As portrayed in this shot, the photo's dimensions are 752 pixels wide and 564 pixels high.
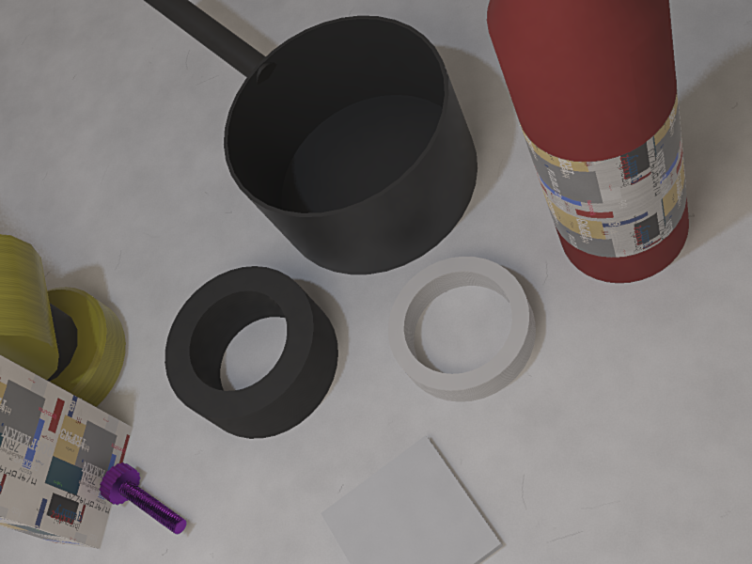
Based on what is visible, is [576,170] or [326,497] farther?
[326,497]

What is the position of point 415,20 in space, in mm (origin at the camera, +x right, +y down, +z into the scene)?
(33, -223, 806)

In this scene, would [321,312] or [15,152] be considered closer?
[321,312]

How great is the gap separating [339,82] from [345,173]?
7.4 cm

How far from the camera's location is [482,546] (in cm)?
58.9

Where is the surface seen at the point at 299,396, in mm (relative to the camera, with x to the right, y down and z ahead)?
(-53, 79, 652)

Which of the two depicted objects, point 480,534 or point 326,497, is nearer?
point 480,534

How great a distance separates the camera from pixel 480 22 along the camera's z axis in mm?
781

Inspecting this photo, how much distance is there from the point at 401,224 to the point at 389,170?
0.096 metres

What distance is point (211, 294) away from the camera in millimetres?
691

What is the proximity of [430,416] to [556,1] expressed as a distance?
313 mm

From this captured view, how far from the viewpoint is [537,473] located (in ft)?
1.986

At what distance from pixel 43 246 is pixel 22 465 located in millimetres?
277

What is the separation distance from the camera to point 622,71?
0.449 meters

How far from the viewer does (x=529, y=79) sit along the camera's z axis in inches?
18.18

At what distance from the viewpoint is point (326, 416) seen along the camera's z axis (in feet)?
2.203

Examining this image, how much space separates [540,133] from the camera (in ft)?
1.665
